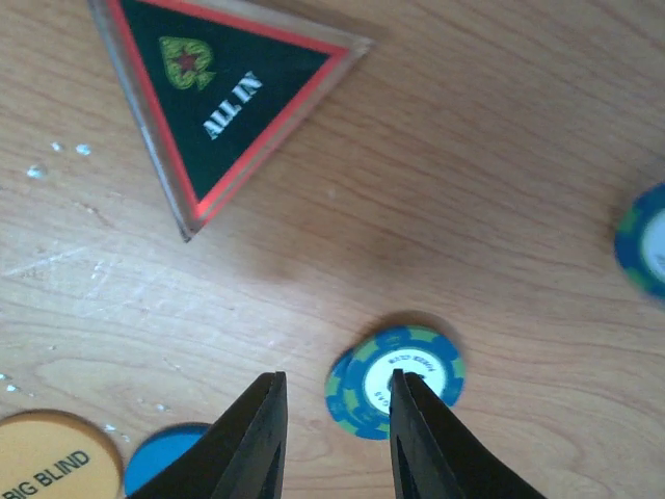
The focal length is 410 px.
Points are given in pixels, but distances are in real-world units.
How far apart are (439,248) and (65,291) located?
0.114 metres

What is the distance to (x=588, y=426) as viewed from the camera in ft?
0.497

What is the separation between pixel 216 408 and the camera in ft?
0.453

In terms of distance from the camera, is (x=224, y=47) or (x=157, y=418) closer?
(x=224, y=47)

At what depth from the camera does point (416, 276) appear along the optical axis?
12.7 centimetres

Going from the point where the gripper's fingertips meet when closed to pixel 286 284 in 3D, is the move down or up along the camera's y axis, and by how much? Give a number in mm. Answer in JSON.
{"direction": "up", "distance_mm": 23}

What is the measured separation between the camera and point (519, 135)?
0.378 ft

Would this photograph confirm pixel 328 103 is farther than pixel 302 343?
No

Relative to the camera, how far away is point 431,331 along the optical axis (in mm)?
129

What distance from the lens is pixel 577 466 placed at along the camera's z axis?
0.516 feet

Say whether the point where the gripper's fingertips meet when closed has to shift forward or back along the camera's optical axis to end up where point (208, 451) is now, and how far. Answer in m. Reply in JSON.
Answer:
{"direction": "back", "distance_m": 0.038}

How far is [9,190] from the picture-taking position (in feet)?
0.364

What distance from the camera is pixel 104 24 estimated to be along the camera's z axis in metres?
0.099

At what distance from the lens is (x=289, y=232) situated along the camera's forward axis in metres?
0.120

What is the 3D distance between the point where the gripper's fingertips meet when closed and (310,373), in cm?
4.2

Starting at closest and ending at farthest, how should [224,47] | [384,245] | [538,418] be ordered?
1. [224,47]
2. [384,245]
3. [538,418]

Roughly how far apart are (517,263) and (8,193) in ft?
0.493

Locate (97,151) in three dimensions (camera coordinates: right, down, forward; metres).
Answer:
(-0.064, -0.026, 0.109)

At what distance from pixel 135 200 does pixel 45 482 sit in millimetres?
107

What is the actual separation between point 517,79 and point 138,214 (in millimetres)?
112

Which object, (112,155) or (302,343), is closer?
(112,155)

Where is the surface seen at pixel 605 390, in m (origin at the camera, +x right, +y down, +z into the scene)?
(0.099, 0.051, 0.146)

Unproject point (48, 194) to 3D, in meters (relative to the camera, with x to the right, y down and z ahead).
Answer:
(-0.079, -0.015, 0.112)

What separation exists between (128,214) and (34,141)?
1.16 inches

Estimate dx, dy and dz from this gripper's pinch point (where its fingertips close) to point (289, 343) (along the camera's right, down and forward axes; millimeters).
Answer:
(-15, -3, 37)

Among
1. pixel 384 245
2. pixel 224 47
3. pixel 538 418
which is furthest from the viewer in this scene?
pixel 538 418

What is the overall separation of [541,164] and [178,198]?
0.342 ft
